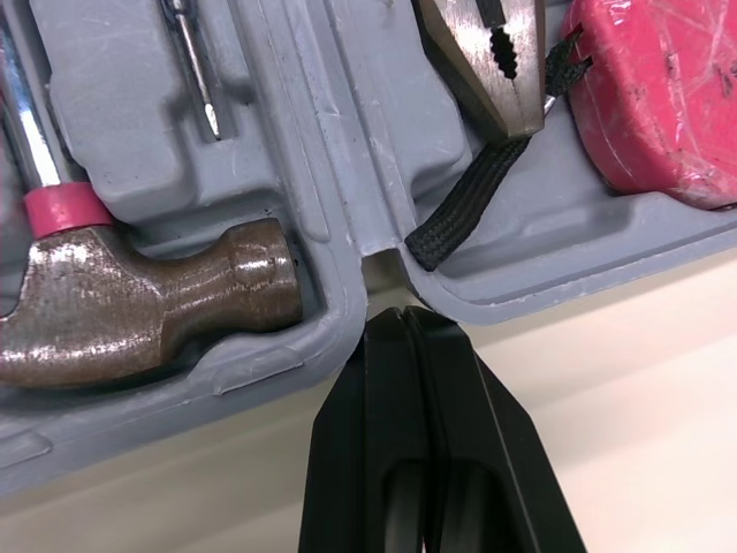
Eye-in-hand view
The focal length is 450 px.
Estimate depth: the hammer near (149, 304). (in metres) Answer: Roughly 0.079 m from the viewpoint.
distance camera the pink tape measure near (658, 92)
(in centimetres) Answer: I'd estimate 9.0 cm.
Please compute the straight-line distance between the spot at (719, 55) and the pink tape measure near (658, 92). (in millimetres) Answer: I get 18 mm.
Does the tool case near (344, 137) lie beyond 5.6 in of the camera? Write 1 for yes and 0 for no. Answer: 0
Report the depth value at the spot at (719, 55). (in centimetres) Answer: Looks like 9.3 cm.
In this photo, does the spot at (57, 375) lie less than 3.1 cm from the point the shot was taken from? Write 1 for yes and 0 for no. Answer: 0
